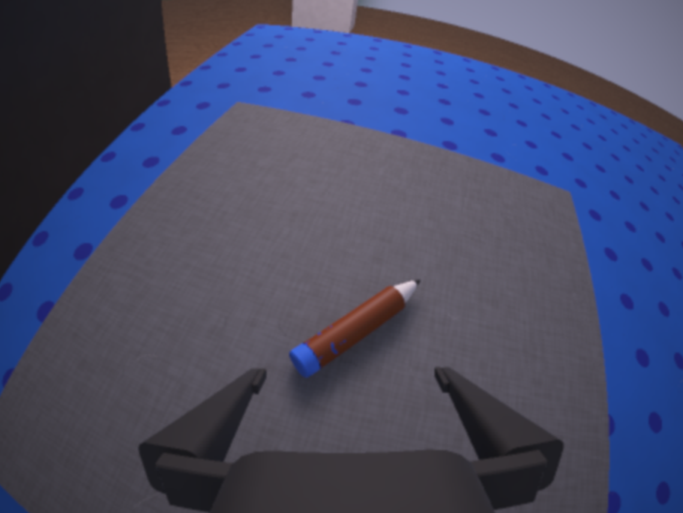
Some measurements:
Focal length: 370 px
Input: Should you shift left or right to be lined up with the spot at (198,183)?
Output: Left
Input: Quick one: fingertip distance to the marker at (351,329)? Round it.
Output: 5 cm
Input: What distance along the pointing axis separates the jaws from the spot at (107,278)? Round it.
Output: 7 cm
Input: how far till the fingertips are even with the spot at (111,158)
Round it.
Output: 17 cm
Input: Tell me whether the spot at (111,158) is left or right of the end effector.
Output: Left
